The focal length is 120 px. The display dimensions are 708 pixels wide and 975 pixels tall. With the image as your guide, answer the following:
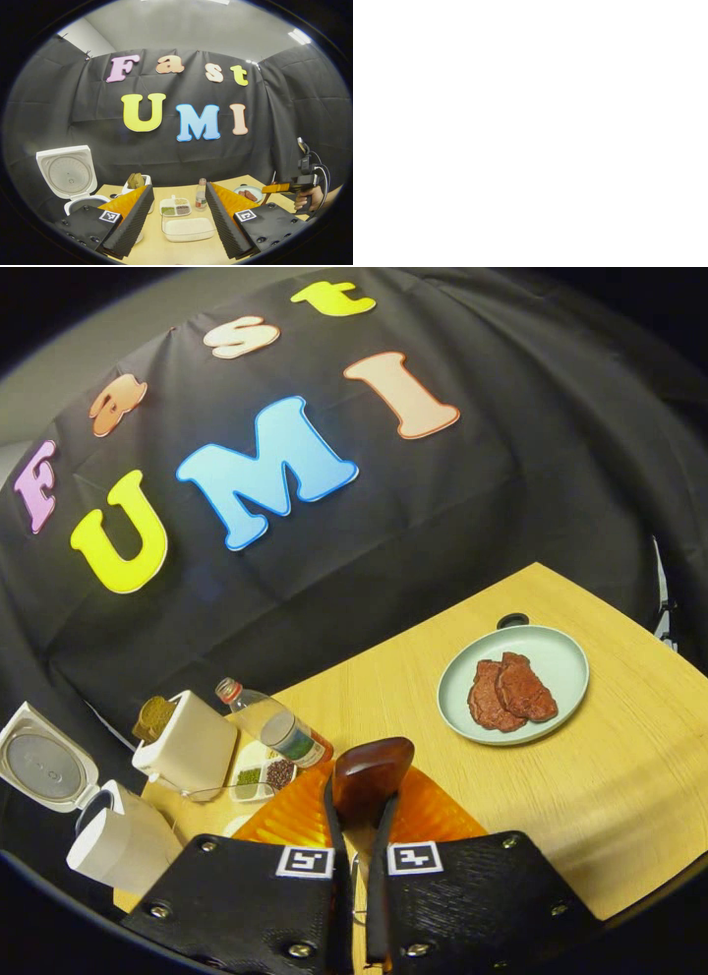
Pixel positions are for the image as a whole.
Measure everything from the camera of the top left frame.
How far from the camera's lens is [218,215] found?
0.077m

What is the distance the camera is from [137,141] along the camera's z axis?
87.7 centimetres

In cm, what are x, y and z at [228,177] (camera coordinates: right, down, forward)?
(47.6, 47.3, 95.0)

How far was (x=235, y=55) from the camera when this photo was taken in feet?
3.304

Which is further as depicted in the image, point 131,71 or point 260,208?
point 131,71

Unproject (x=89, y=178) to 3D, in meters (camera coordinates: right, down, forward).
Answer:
(-0.400, 0.238, 0.392)

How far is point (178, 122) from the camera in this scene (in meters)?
0.928

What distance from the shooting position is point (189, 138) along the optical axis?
93.5cm

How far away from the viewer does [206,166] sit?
942 mm

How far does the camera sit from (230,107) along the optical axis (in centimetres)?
96.5

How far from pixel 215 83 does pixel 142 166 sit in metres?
1.018

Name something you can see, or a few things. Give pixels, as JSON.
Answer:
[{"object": "rice cooker", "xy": [70, 180]}, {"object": "rice tray", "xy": [189, 228]}]

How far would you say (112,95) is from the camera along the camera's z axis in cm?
84.3

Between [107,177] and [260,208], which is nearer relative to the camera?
[260,208]

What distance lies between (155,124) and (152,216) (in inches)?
28.35

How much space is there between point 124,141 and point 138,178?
1.281 feet

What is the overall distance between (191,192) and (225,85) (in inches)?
41.60
